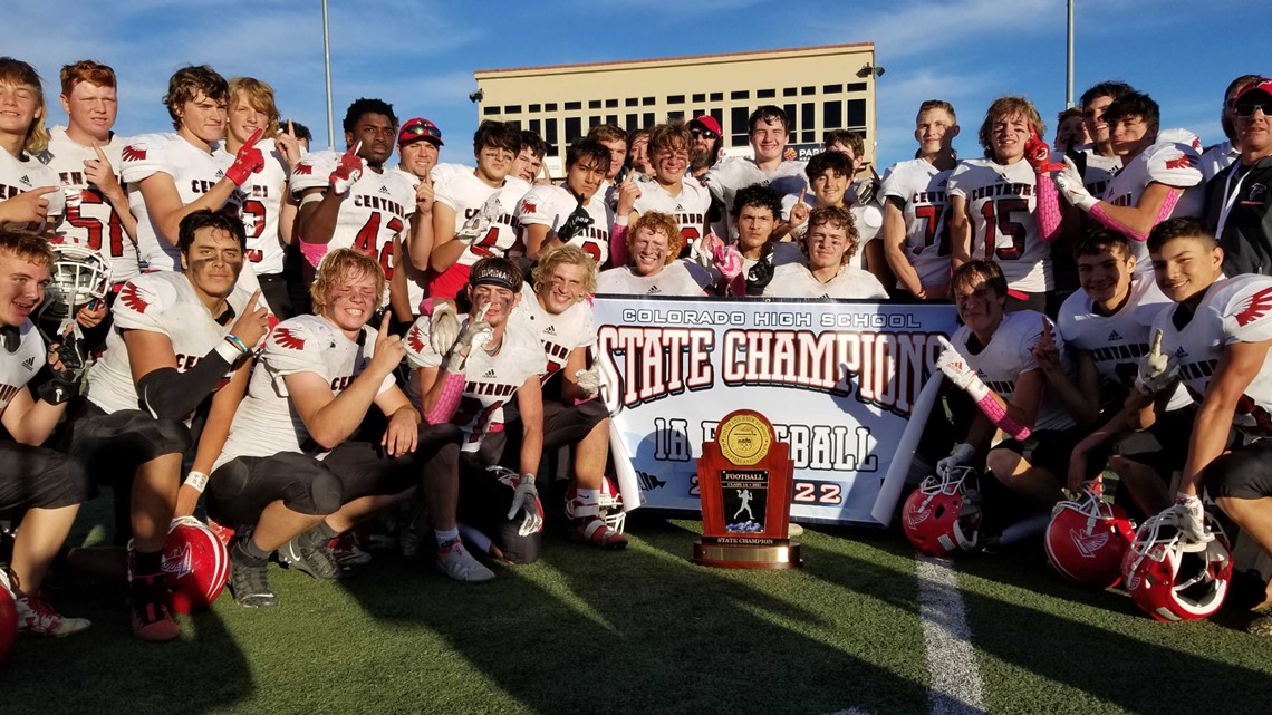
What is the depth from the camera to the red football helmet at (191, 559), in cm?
372.7
